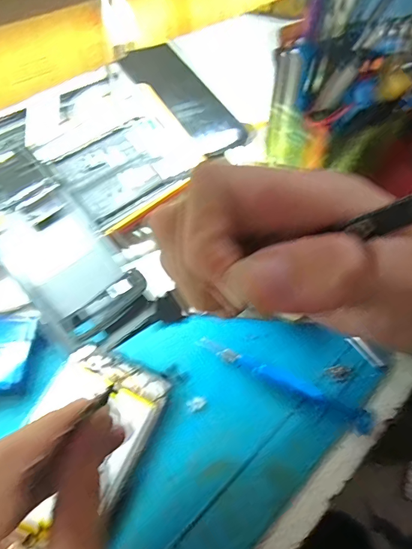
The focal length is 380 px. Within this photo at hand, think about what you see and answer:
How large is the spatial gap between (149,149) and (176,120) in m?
0.036

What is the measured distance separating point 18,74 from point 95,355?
17.1 centimetres

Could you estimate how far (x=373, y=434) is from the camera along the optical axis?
25.2 centimetres

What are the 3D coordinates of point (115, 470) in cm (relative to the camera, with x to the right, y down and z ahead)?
(-5.0, 10.9, 21.2)

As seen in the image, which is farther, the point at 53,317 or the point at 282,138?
the point at 282,138

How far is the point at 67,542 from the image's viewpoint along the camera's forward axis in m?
0.136

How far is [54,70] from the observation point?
0.677 ft

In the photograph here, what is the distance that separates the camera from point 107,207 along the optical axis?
1.010 feet

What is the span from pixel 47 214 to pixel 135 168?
0.269ft

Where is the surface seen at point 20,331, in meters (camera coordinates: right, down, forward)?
(-0.125, 0.039, 0.257)

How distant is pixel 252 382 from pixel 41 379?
141 millimetres

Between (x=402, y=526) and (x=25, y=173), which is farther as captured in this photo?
(x=402, y=526)

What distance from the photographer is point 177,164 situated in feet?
1.080

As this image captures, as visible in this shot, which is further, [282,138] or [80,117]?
[80,117]

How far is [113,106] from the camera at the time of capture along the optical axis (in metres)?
0.343

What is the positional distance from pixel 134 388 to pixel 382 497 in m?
1.292

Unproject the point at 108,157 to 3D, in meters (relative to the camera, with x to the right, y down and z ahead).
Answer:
(-0.082, -0.098, 0.319)

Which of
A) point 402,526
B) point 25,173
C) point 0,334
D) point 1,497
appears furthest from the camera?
point 402,526

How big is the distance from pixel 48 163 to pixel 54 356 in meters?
0.150

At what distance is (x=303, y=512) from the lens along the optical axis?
0.735ft

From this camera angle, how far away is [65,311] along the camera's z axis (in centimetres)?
27.3

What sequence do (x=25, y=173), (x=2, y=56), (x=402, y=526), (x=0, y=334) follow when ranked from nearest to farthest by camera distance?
(x=2, y=56) → (x=0, y=334) → (x=25, y=173) → (x=402, y=526)

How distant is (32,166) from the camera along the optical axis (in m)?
0.294
